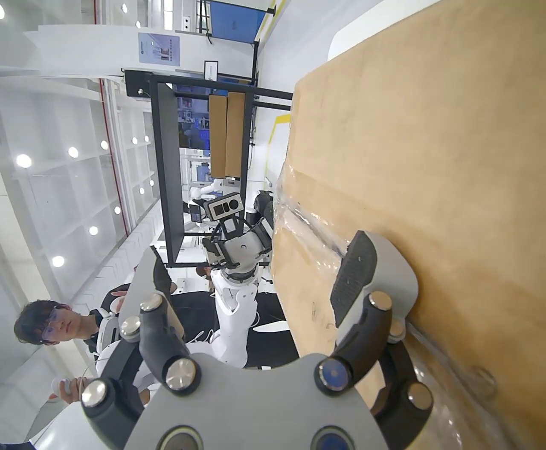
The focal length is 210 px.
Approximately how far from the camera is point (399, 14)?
0.851 ft

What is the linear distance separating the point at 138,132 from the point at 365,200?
6.96 meters

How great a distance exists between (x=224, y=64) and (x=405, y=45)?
4373mm

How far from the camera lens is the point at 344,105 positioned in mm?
132

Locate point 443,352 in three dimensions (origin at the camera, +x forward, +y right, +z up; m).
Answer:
(0.077, 0.068, -0.052)

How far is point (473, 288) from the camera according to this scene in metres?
0.07

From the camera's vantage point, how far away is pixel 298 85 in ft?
0.65

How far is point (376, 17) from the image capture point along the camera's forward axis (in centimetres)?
30.4

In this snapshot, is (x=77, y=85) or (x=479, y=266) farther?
(x=77, y=85)

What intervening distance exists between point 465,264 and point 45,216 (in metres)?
5.20

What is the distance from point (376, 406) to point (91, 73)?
4.95 metres

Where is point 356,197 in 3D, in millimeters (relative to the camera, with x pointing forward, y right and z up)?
(125, 52, 15)

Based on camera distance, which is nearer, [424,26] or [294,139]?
[424,26]

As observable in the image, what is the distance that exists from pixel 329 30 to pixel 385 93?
79.38 inches

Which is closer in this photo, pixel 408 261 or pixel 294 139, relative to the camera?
pixel 408 261

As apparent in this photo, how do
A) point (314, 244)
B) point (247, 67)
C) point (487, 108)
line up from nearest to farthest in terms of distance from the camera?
point (487, 108) → point (314, 244) → point (247, 67)

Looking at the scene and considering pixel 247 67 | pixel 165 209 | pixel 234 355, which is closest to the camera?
pixel 234 355

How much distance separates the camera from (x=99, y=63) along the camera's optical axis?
308.5 centimetres

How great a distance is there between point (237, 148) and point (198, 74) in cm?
367.1

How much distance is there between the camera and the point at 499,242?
0.06 meters

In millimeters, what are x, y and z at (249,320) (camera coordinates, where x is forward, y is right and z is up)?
(489, -52, -236)

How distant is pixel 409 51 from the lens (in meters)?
0.09

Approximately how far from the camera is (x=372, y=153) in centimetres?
11.2
